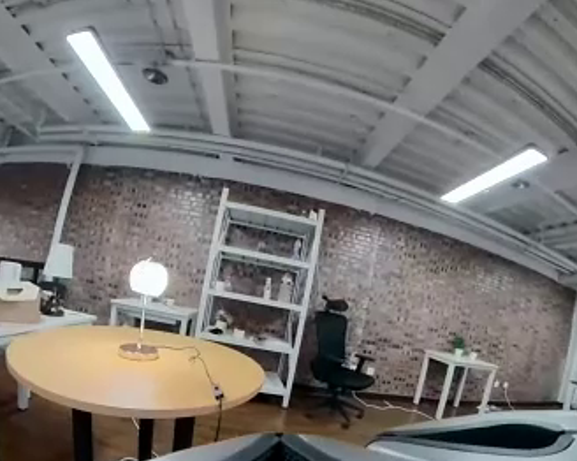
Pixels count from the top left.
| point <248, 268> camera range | 3023 mm |
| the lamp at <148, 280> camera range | 811 mm |
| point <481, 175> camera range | 2082 mm |
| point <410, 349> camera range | 3035 mm |
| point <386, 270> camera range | 3239 mm |
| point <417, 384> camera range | 2918 mm |
